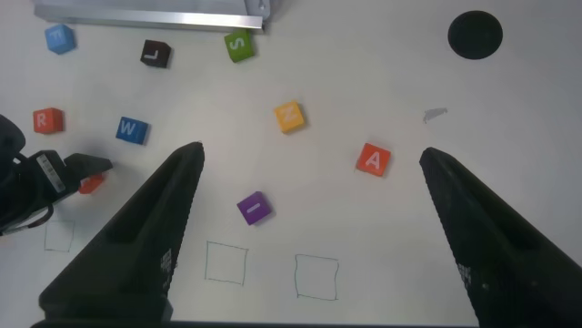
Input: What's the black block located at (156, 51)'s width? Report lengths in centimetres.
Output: approx. 3.3 centimeters
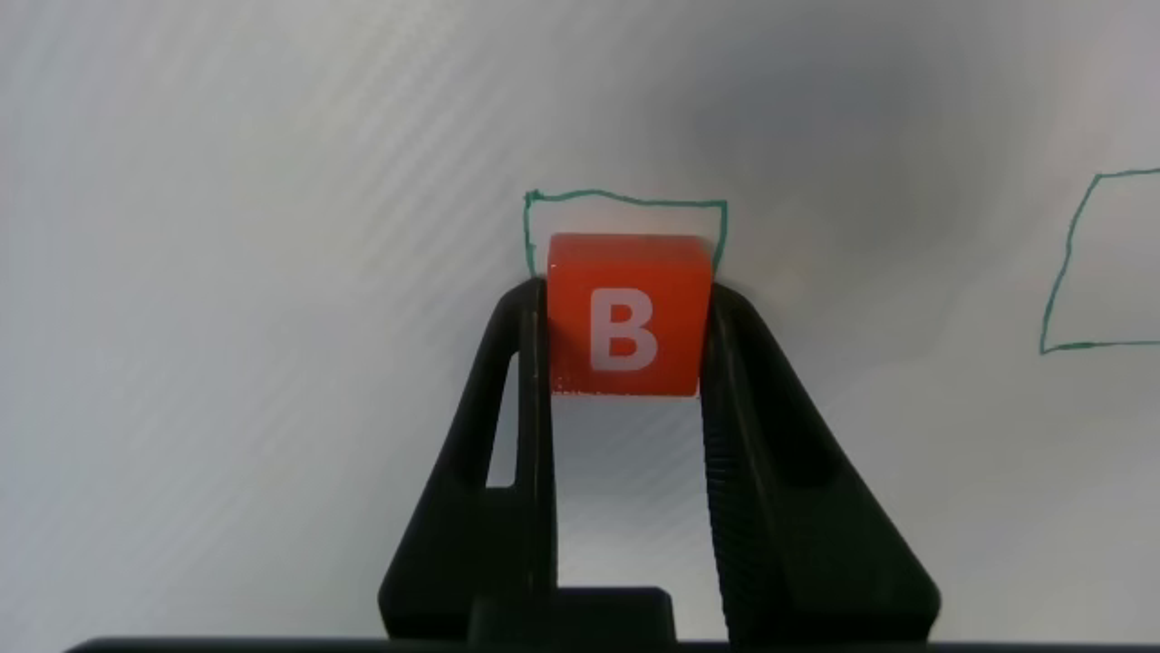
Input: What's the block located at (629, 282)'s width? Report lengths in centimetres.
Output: approx. 2.9 centimeters
